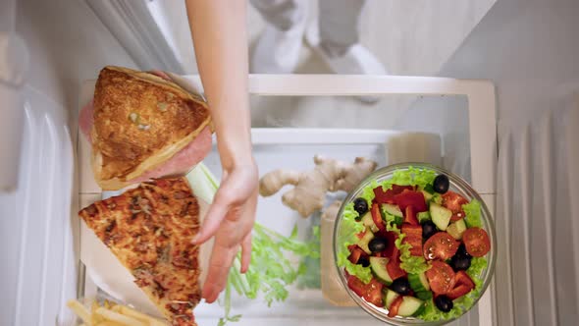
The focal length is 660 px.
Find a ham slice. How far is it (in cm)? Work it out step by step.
Pixel: (170, 164)
Opposite edges: (78, 125), (200, 161)
Size in pixels = √((200 − 78)² + (161 − 125)²) = 127 px
Real size ≈ 14.9 cm
Depth = focal length × real size ÷ size in pixels = 660 × 14.9 ÷ 127 = 77.4 cm
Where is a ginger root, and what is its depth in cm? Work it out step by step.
Pixel: (315, 182)
Opposite edges: (261, 194), (375, 168)
Size in pixels = √((375 − 261)² + (194 − 168)²) = 117 px
Real size ≈ 14.6 cm
Depth = focal length × real size ÷ size in pixels = 660 × 14.6 ÷ 117 = 82.4 cm
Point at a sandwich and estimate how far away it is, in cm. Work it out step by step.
Pixel: (143, 128)
Opposite edges: (79, 125), (211, 131)
Size in pixels = √((211 − 79)² + (131 − 125)²) = 132 px
Real size ≈ 15.3 cm
Depth = focal length × real size ÷ size in pixels = 660 × 15.3 ÷ 132 = 76.5 cm
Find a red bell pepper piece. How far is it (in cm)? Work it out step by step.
Pixel: (367, 290)
Opposite edges: (347, 278), (383, 301)
Size in pixels = √((383 − 347)² + (301 − 278)²) = 43 px
Real size ≈ 4.7 cm
Depth = focal length × real size ÷ size in pixels = 660 × 4.7 ÷ 43 = 72.1 cm
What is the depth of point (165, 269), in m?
0.77
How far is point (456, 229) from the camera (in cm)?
72.3
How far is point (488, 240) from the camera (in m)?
0.72
